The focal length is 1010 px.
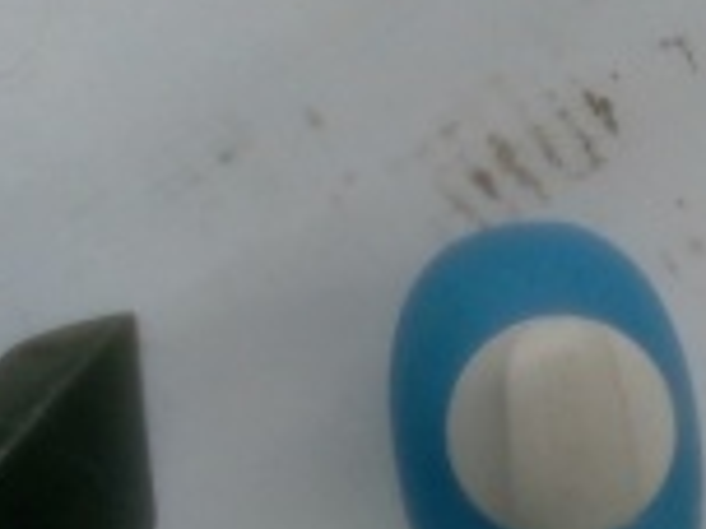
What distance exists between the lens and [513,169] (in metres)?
0.335

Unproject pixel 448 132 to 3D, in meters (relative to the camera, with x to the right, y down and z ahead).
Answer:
(0.032, -0.043, 0.338)

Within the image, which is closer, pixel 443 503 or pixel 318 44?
pixel 443 503

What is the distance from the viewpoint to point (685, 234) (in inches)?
12.87

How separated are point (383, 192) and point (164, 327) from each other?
0.085 m

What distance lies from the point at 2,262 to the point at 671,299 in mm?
224

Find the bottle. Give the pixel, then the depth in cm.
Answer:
[550, 452], 13.2 cm

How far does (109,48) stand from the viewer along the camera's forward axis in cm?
35.2

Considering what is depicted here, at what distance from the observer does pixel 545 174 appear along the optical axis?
1.094ft

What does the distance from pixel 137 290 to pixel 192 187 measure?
0.039 metres

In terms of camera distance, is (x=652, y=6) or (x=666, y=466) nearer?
(x=666, y=466)

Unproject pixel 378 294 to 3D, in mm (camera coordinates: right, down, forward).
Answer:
(9, 10, 335)

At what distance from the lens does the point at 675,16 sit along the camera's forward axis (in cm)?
33.5

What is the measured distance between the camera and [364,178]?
339 millimetres

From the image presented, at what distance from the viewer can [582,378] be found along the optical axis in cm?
13.3

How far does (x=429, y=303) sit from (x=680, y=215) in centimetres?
18.4

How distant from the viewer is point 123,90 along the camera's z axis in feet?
1.150

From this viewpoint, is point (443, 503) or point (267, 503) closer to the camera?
point (443, 503)
